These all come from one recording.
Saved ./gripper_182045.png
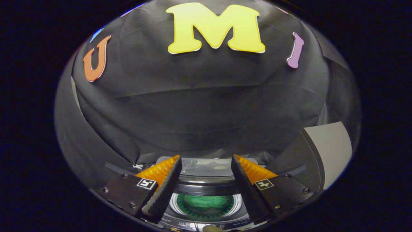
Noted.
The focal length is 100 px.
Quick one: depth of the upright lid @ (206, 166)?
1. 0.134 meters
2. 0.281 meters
2. 0.281 meters
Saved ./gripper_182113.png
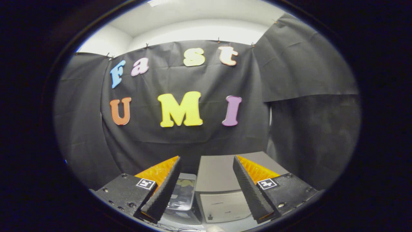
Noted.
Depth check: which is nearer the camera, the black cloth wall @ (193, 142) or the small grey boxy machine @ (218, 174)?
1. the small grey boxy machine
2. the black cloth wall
1. the small grey boxy machine
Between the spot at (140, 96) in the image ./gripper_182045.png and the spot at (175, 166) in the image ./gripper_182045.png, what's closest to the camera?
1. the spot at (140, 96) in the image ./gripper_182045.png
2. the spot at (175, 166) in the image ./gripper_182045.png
2. the spot at (175, 166) in the image ./gripper_182045.png
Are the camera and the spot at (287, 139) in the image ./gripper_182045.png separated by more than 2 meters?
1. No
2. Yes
1. No
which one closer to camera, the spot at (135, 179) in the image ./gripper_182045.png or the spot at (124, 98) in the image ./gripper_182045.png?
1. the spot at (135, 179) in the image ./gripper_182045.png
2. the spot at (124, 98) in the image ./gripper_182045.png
1. the spot at (135, 179) in the image ./gripper_182045.png
